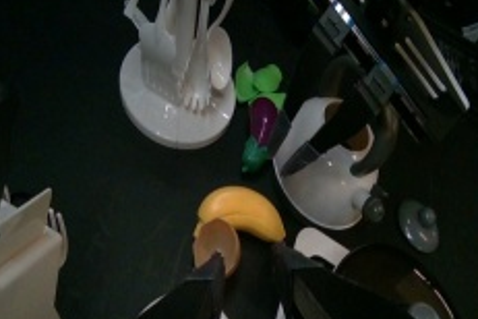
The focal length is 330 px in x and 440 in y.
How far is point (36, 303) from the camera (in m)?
0.173
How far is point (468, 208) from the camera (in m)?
0.429
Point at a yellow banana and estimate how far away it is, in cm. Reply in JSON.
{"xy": [247, 210], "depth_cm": 30.6}
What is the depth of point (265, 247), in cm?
32.4
